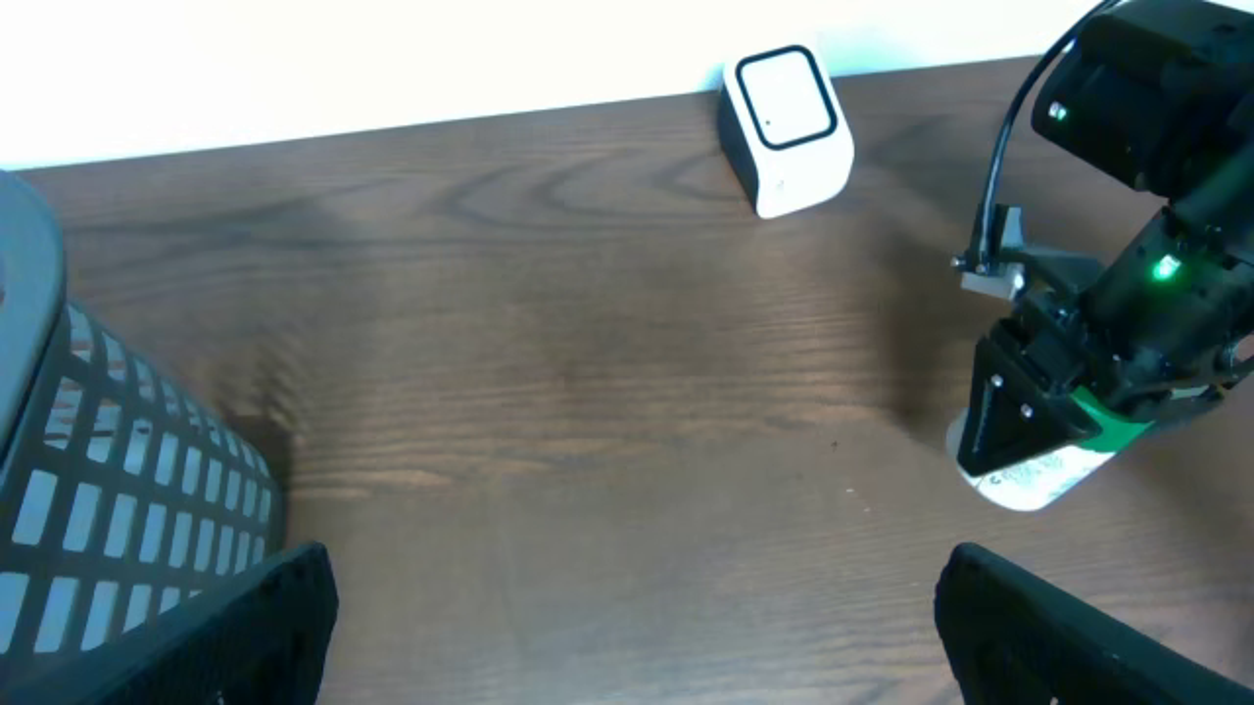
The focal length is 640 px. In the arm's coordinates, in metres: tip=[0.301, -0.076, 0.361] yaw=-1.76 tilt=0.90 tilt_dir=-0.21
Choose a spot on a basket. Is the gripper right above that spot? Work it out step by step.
Basket: at (142, 506)
Spot straight below the gripper: (615, 636)
Error right in the image: about -0.218 m
Error up in the image: about 0.049 m
Image right, in the arm's axes = (cos(yaw), sin(yaw)) = (cos(-1.76), sin(-1.76)) = (-0.188, -0.982)
Image up, in the arm's axes = (-sin(yaw), cos(yaw)) = (0.982, -0.188)
Move = error right * image right + error up * image up = -0.218 * (-0.188, -0.982) + 0.049 * (0.982, -0.188) = (0.089, 0.205) m
New position = tip + move = (0.301, -0.076) + (0.089, 0.205) = (0.390, 0.129) m
Distance to move = sqrt(0.089^2 + 0.205^2) = 0.223 m
Lined up (within 0.02 m)? 0.223 >= 0.02, so no
